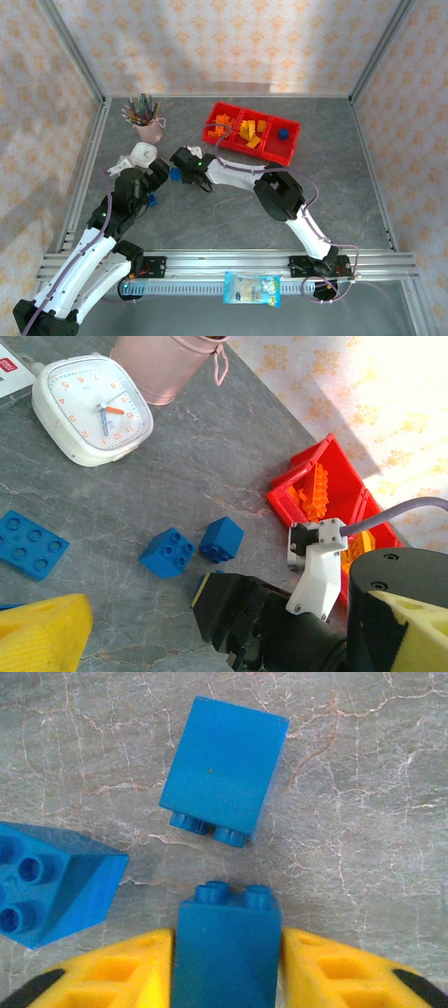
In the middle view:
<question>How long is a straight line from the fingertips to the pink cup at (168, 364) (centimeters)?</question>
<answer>~27.6 cm</answer>
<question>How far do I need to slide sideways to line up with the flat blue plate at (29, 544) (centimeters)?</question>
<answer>left 14.3 cm</answer>
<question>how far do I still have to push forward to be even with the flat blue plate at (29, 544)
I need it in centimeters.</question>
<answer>~9.6 cm</answer>
